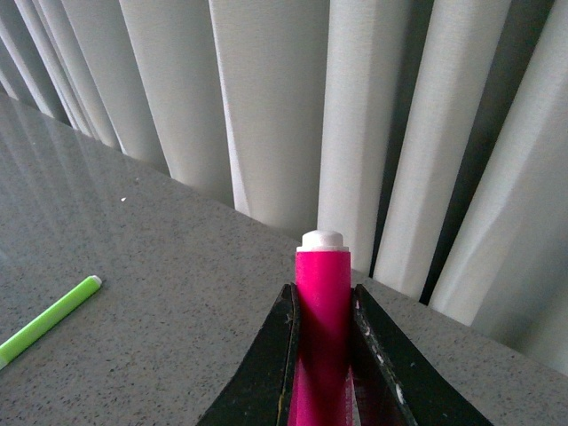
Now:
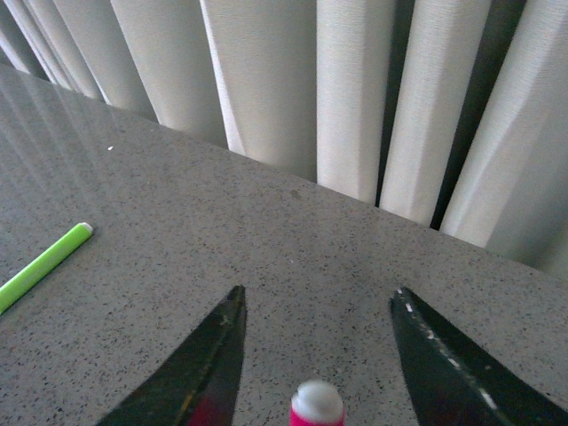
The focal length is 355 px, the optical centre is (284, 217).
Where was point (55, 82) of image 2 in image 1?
[76, 128]
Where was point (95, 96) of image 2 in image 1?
[112, 144]
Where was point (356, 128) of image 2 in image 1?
[353, 210]
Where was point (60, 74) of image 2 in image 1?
[81, 119]
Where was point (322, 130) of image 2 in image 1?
[323, 206]
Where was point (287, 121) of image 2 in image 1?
[291, 191]
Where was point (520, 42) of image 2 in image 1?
[495, 161]
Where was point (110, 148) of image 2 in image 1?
[123, 199]
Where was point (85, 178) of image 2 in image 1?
[98, 228]
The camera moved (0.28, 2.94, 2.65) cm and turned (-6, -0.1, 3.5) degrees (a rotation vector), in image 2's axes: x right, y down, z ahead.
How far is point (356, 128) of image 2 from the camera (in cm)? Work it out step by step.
In image 1: (353, 210)
Lens distortion: small
Without the rotation = (353, 210) rotated by (6, 0.1, -3.5) degrees = (353, 168)
Parallax in y = 168 - 128 = 40 px
Pixels from centre = 168 - 217 = -49 px
Depth = (focal length * move down - pixels from centre * move ahead) / parallax = (355 * 2.94 - (-49) * 2.65) / 40 = (1043.7 - (-129.85)) / 40 = 1173.55 / 40 = 29.3 cm
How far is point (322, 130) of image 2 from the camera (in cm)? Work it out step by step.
In image 1: (323, 206)
Lens distortion: small
Without the rotation = (323, 206) rotated by (6, 0.1, -3.5) degrees = (322, 166)
Parallax in y = 166 - 130 = 36 px
Pixels from centre = 166 - 217 = -51 px
Depth = (focal length * move down - pixels from centre * move ahead) / parallax = (355 * 2.94 - (-51) * 2.65) / 36 = (1043.7 - (-135.15)) / 36 = 1178.85 / 36 = 32.7 cm
